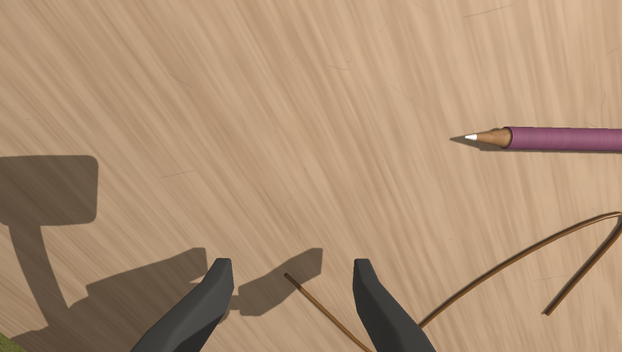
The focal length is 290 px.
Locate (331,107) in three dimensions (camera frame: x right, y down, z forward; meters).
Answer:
(0.012, -0.039, 0.163)

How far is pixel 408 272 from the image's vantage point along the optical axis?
0.212 meters

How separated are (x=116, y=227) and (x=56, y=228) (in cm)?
4.1

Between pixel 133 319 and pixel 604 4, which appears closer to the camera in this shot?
pixel 604 4

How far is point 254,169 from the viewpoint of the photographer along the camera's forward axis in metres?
0.179

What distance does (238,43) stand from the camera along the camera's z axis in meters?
0.150

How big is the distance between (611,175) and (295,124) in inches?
7.82

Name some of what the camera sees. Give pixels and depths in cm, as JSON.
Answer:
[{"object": "marker", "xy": [552, 138], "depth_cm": 15.7}]

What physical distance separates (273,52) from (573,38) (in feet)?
0.509

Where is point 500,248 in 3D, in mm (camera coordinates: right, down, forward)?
(134, 51, 203)

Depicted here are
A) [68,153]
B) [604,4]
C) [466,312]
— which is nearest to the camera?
[604,4]

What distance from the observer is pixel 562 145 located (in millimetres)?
159

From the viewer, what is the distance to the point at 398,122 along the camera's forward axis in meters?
0.167

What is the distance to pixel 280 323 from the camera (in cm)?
23.5

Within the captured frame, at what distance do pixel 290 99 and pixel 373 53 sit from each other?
5.0 centimetres

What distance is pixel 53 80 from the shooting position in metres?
0.158

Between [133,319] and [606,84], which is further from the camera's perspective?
[133,319]

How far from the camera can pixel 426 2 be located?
14.2cm
